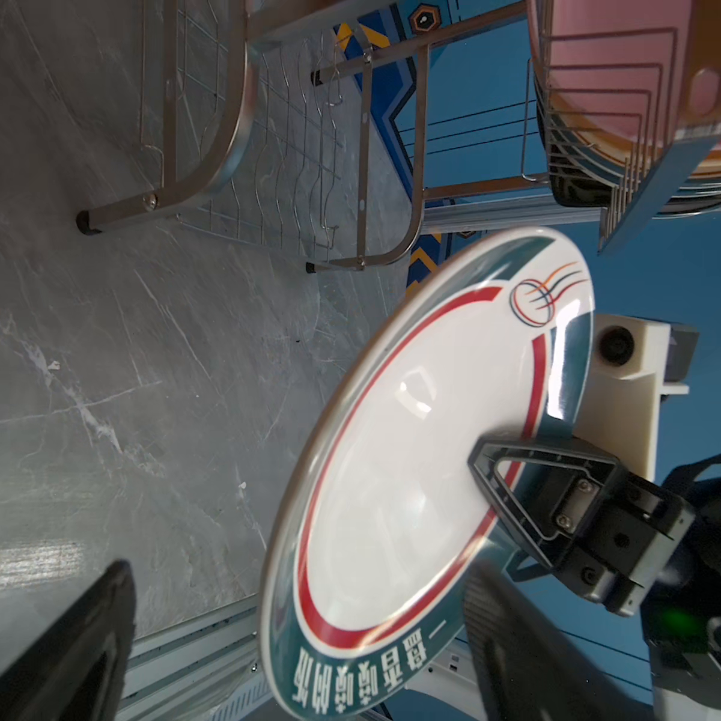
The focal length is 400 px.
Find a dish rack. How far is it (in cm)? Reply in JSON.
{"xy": [251, 109], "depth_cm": 20.6}
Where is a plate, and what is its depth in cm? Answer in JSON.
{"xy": [475, 364], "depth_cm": 17.2}
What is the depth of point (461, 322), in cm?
14.9
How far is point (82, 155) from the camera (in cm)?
28.1
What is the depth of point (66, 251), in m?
0.278
